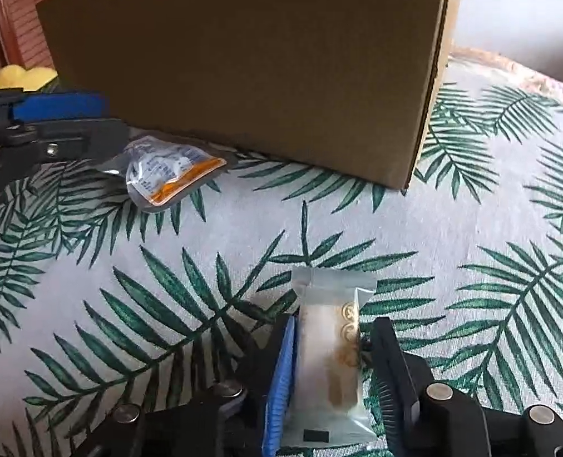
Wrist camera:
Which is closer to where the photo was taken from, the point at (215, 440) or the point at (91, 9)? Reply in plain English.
That's the point at (215, 440).
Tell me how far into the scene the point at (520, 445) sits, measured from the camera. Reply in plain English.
About 53 millimeters.
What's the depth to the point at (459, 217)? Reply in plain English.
I'd estimate 160 millimeters.
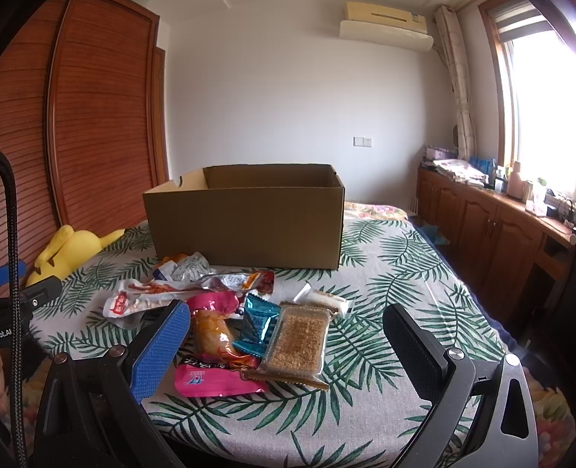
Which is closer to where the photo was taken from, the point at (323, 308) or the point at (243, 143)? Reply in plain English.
That's the point at (323, 308).
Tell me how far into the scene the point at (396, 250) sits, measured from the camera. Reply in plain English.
About 384 millimeters.
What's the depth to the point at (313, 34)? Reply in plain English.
I'd estimate 1563 millimeters.
